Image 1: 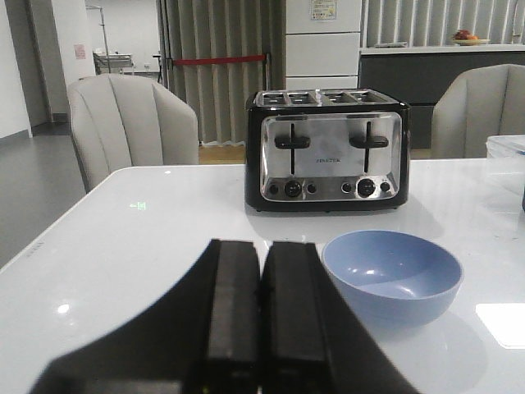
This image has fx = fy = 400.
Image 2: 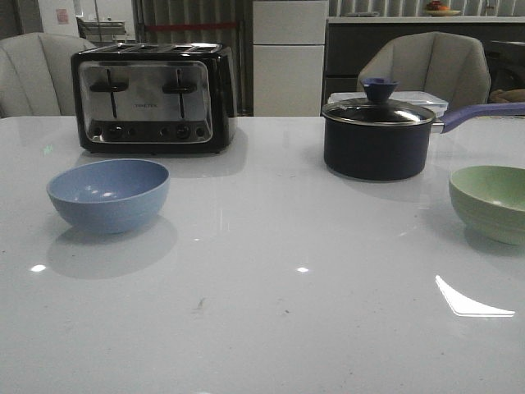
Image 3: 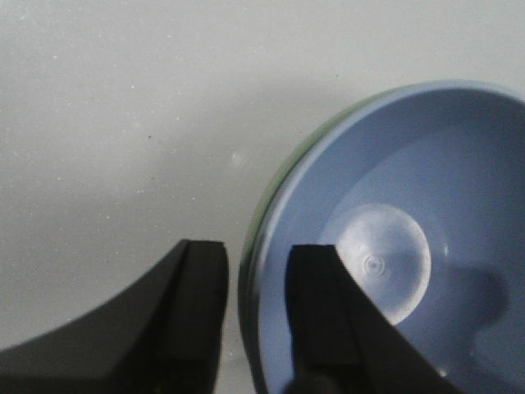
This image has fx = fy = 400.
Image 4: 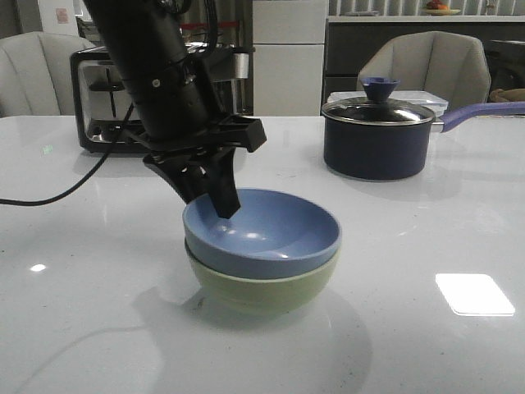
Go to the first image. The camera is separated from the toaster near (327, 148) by 629 millimetres.
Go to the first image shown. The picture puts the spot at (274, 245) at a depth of 109 millimetres.
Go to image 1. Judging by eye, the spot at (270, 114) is 610 millimetres from the camera.
